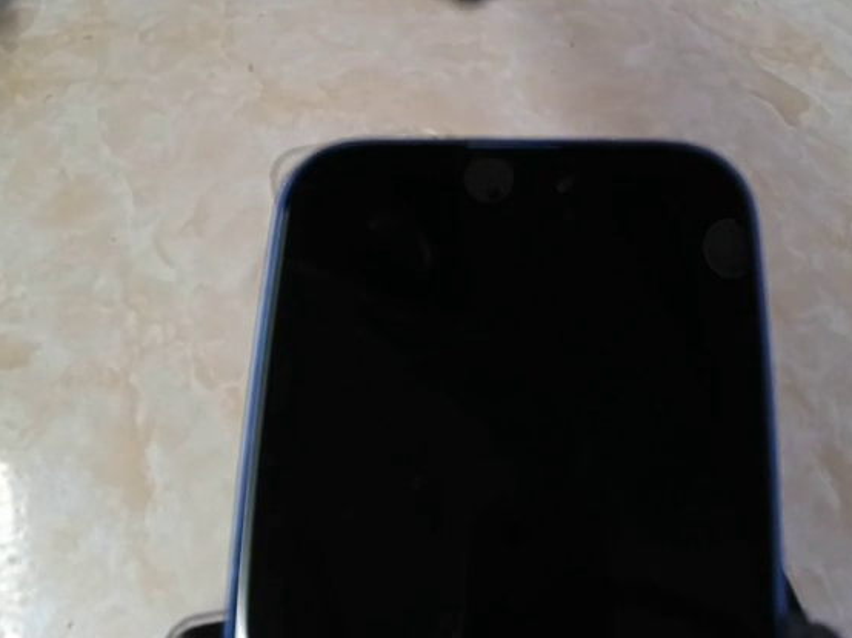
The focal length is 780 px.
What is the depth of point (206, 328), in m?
0.281
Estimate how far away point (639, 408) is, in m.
0.097
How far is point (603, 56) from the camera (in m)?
0.386
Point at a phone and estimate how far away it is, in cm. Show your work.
Pixel: (511, 437)
Endpoints: (252, 388), (769, 388)
Size in pixels = 769 - 252 = 517 px
Physical size: about 6.8 cm
Distance = focal length * physical size / size in pixels = 780 * 6.8 / 517 = 10.3 cm
